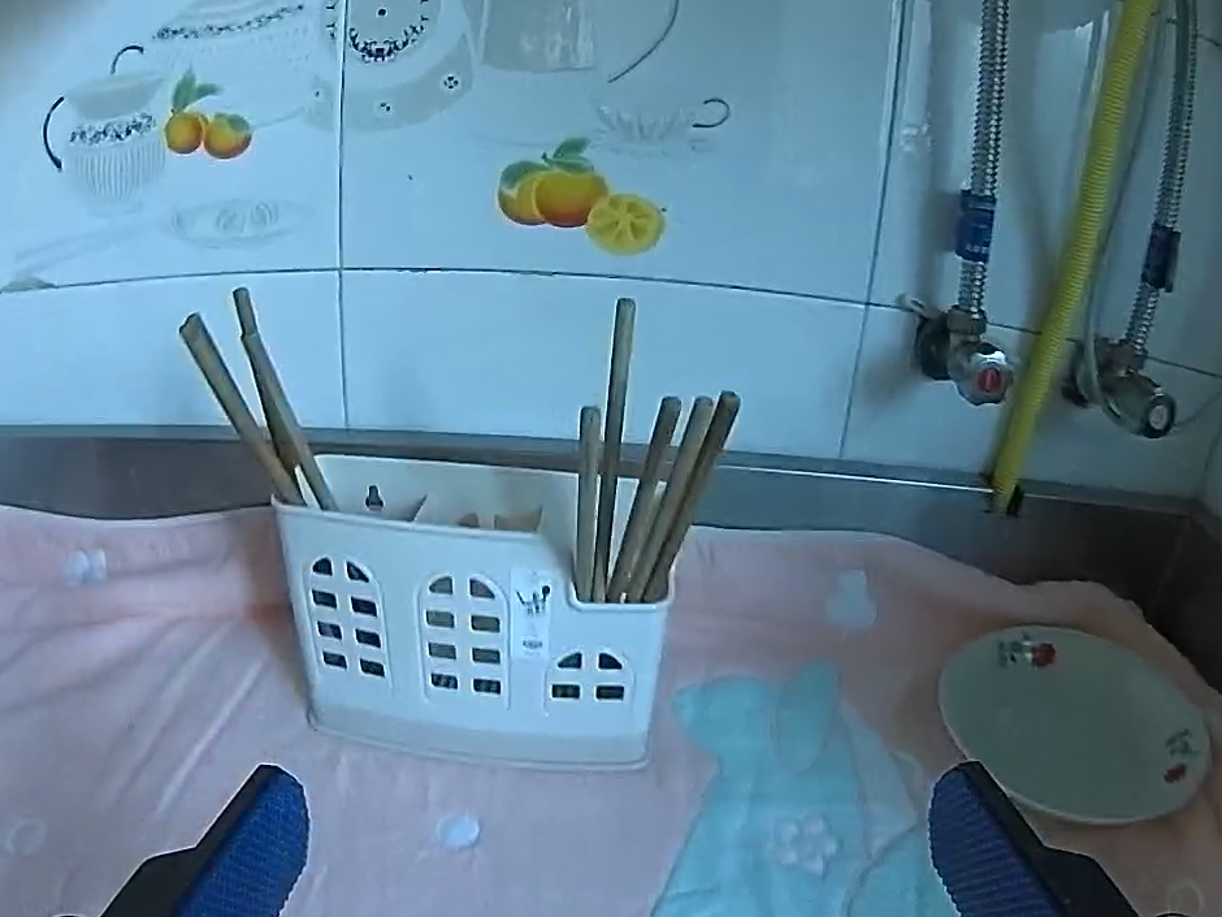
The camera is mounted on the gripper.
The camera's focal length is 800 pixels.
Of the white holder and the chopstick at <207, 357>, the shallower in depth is the chopstick.
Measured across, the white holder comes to 18.8 centimeters.
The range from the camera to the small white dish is 44.7 centimeters.
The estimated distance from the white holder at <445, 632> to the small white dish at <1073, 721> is 39.0 centimeters.
